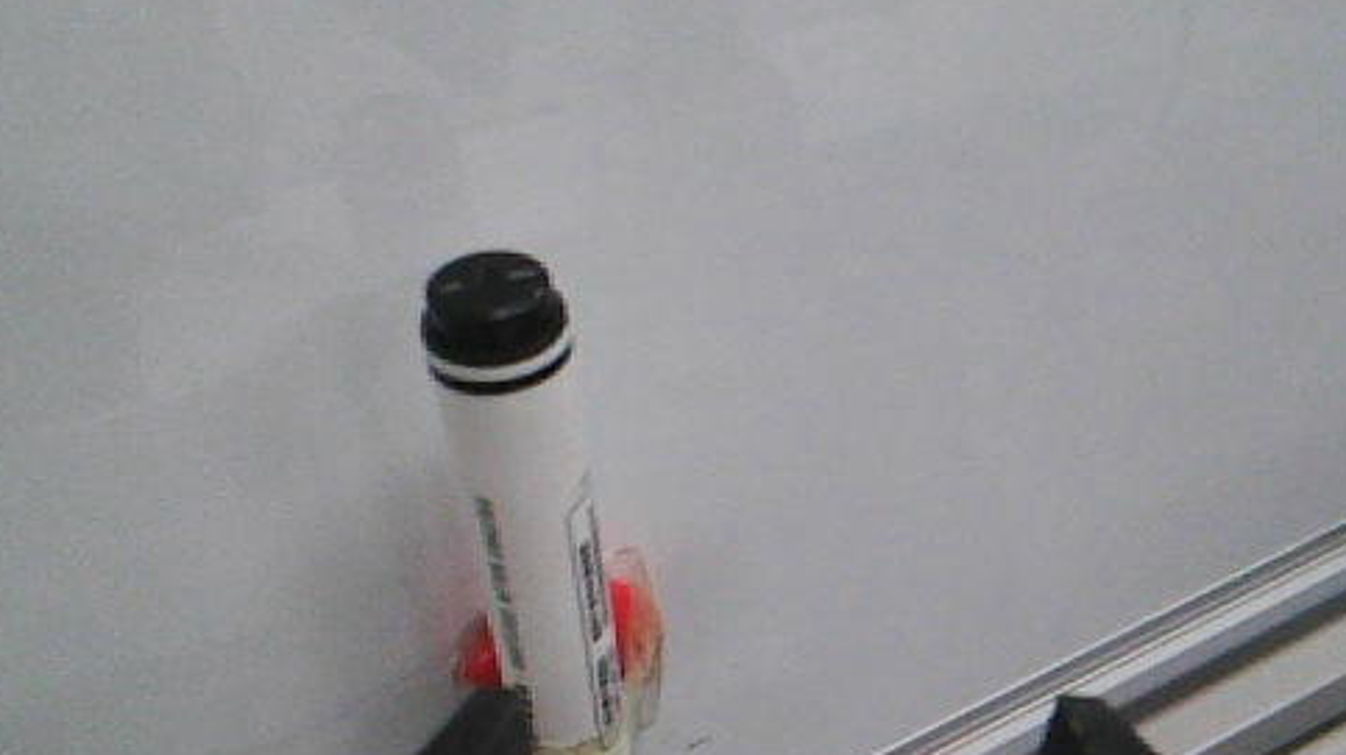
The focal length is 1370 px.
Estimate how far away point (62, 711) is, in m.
0.173
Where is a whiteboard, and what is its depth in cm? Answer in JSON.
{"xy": [1051, 196], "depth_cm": 20.0}
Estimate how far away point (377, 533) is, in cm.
18.0
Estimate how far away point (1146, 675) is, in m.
0.287
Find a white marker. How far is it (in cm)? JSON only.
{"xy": [494, 313], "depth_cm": 14.0}
